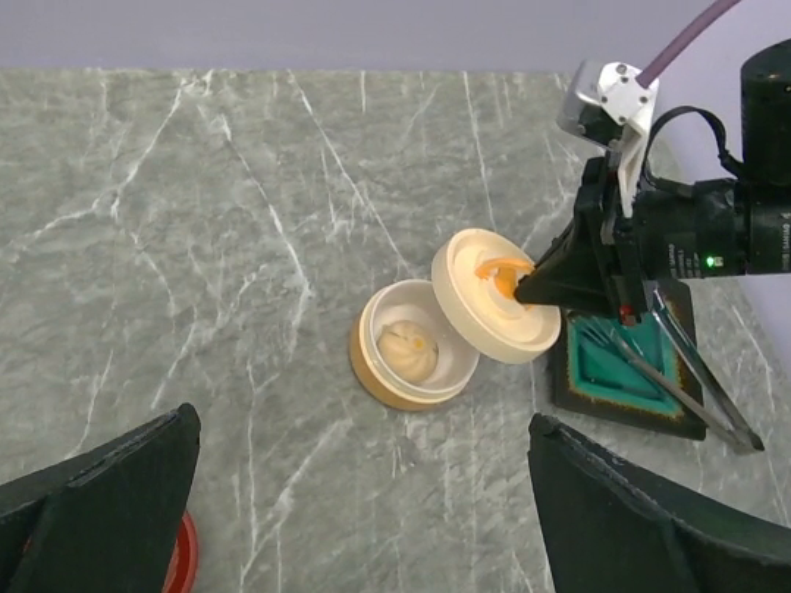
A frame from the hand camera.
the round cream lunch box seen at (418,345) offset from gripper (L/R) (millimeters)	32 right
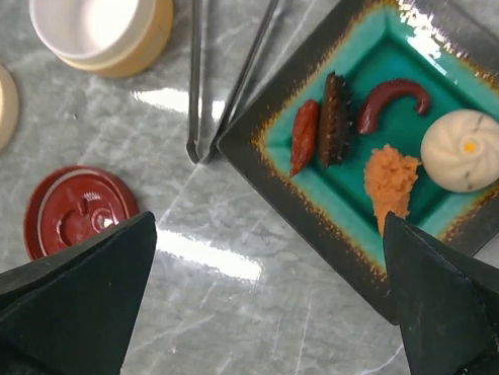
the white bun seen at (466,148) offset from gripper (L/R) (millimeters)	131 right
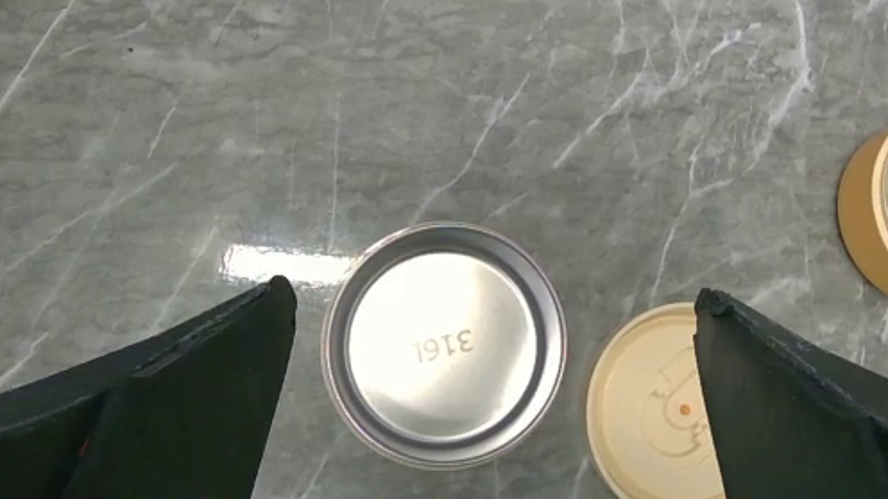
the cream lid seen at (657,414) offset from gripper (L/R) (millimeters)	80 right
